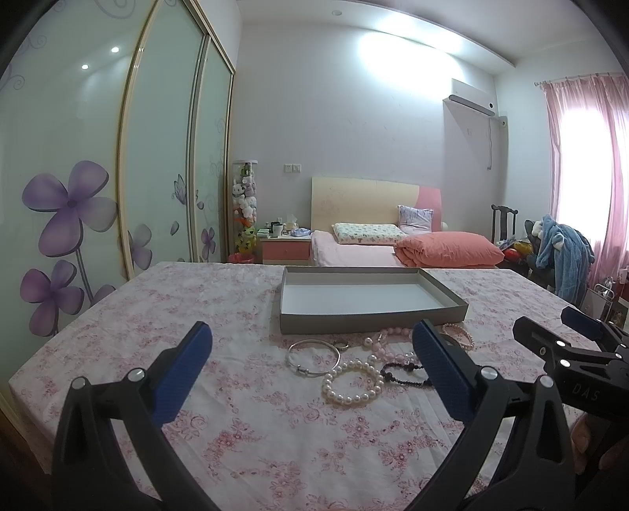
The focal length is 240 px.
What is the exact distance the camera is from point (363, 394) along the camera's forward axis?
22.3 centimetres

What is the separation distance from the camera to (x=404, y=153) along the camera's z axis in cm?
236.1

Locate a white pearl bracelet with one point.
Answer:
[352,383]

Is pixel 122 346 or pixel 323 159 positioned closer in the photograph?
pixel 122 346

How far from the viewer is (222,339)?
314mm

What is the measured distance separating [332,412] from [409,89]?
9.994ft

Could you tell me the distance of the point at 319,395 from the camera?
230mm

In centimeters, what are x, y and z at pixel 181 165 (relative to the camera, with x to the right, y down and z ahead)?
(-87.4, -59.7, 133.8)

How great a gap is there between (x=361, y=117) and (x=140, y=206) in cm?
223.7

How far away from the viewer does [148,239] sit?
3.416 ft

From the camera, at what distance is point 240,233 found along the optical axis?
2.297 m

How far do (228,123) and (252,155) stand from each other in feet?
1.512

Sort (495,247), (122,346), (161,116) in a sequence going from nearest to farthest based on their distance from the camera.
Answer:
1. (122,346)
2. (161,116)
3. (495,247)

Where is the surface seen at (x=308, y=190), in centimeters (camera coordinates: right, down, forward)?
(-5.0, -67.2, 241.9)

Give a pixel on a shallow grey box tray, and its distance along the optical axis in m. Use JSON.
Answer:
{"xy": [369, 316], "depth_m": 0.341}

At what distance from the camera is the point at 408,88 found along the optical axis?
7.026 ft

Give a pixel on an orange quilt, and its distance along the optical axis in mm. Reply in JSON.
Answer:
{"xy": [448, 248], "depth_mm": 1352}

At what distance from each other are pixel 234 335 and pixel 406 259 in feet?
5.003

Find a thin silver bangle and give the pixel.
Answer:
(313, 355)

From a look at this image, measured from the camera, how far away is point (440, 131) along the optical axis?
230.3 centimetres

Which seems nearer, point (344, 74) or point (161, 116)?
point (161, 116)
